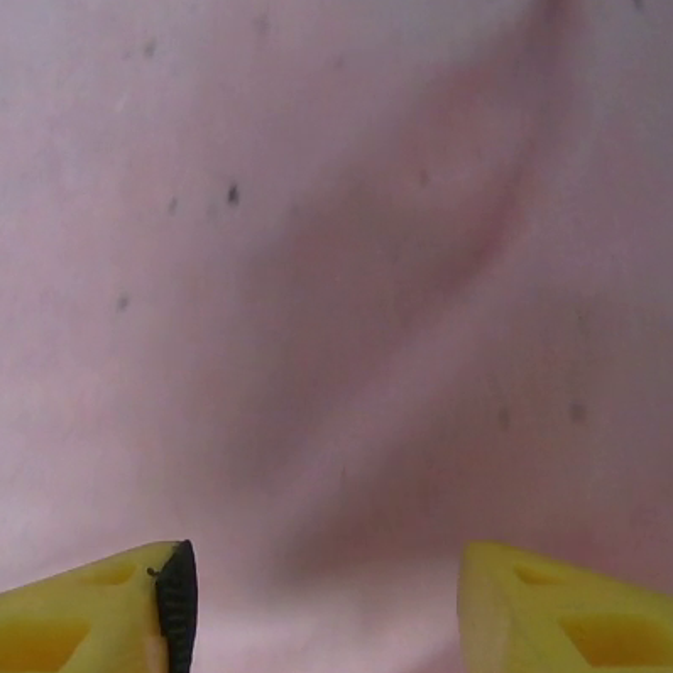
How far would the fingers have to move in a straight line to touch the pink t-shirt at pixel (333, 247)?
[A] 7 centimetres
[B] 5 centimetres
B
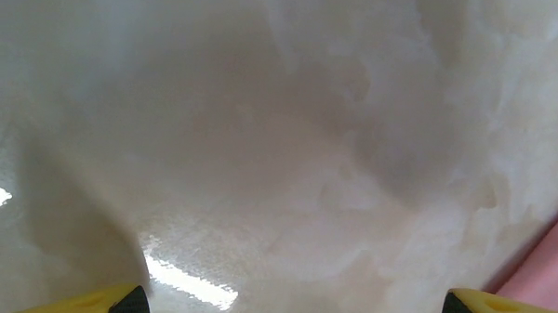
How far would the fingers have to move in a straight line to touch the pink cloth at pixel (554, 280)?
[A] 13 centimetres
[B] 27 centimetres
A
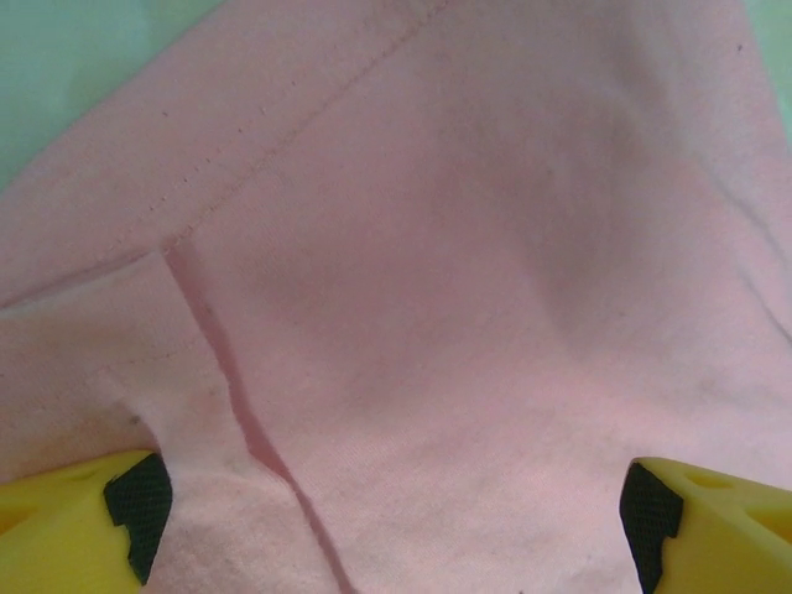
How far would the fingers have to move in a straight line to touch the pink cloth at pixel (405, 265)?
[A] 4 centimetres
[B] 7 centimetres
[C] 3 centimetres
A
